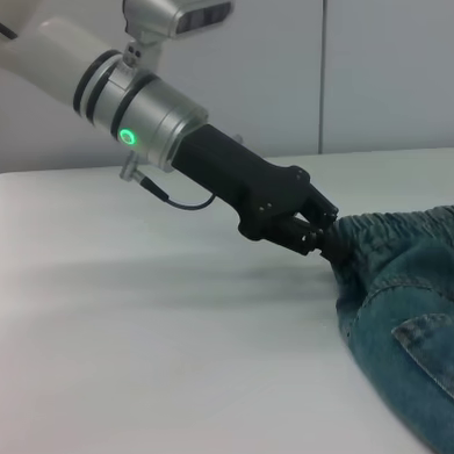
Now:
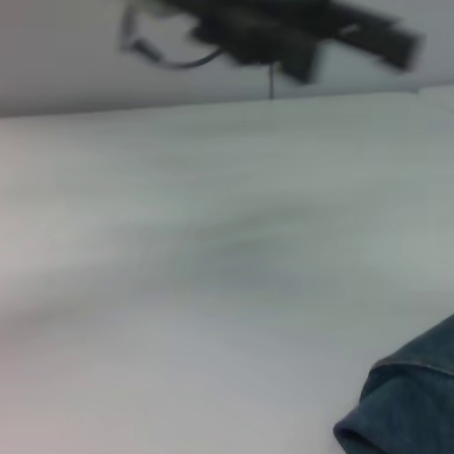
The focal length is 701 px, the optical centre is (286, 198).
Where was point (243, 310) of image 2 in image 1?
[277, 394]
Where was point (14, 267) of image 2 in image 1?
[44, 332]
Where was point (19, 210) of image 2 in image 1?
[55, 268]
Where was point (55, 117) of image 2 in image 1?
[101, 168]
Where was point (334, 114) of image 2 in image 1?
[384, 170]
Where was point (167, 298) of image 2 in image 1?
[198, 376]
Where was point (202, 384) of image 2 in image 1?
out of view
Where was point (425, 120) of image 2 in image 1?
out of view
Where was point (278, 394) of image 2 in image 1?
out of view
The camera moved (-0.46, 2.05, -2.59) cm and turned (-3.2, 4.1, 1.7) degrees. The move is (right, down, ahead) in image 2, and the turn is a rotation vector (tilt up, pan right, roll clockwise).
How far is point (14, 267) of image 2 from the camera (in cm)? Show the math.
Match in image 1: (44, 332)
Lens distortion: small
With the camera's turn undone = (44, 332) rotated by (3.2, -4.1, -1.7) degrees = (-7, 303)
Shift in y = 303 - 267 = 36 px
Pixels from centre = 303 - 198 = 105 px
Depth = (focal length * move down - pixels from centre * move ahead) / shift = (701 * 2.05 - 105 * (-2.59)) / 36 = (1437.05 - (-271.95)) / 36 = 1709 / 36 = 47.5 cm
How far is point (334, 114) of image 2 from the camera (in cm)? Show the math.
Match in image 1: (384, 170)
Lens distortion: small
With the camera's turn undone = (384, 170) rotated by (3.2, -4.1, -1.7) degrees = (332, 129)
Shift in y = 129 - 114 = 15 px
Pixels from centre = 129 - 198 = -69 px
Depth = (focal length * move down - pixels from centre * move ahead) / shift = (701 * 2.05 - (-69) * (-2.59)) / 15 = (1437.05 - 178.71) / 15 = 1258.34 / 15 = 83.9 cm
